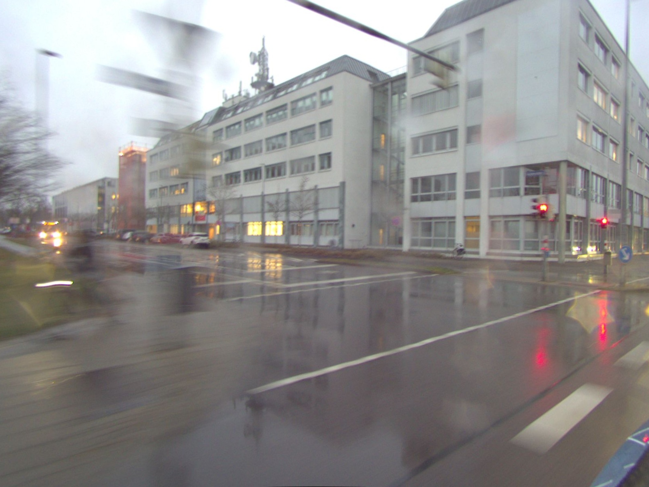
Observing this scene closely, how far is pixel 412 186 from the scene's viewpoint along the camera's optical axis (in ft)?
120

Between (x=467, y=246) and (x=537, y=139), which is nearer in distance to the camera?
(x=537, y=139)

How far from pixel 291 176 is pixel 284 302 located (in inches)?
1600

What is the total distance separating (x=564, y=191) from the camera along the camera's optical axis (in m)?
27.6

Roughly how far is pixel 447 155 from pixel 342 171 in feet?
40.4

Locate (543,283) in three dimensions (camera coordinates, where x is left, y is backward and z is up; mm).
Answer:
(-7732, -14379, -1376)

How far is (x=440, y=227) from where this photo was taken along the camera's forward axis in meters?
35.1

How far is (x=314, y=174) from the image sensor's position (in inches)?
1816

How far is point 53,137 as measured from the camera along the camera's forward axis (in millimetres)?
21525

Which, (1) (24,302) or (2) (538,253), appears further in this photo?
(2) (538,253)

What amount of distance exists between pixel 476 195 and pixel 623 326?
74.2ft

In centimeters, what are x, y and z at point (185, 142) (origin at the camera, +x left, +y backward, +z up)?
(198, -571, 139)

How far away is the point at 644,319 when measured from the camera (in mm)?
13126

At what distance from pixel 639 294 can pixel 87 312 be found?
51.3 ft

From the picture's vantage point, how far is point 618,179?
36.8 meters

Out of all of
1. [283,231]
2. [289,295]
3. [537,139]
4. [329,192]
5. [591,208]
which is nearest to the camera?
[289,295]

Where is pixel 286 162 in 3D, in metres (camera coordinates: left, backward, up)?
(4.71, -49.99, 9.76)

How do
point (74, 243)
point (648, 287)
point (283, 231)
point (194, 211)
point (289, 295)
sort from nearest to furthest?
point (74, 243) → point (289, 295) → point (648, 287) → point (283, 231) → point (194, 211)

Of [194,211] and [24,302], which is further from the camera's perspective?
[194,211]

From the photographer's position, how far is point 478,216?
3524 cm

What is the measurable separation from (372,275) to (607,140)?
30.5 meters

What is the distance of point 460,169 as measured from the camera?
3297cm

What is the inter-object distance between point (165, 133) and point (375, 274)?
12.1 meters
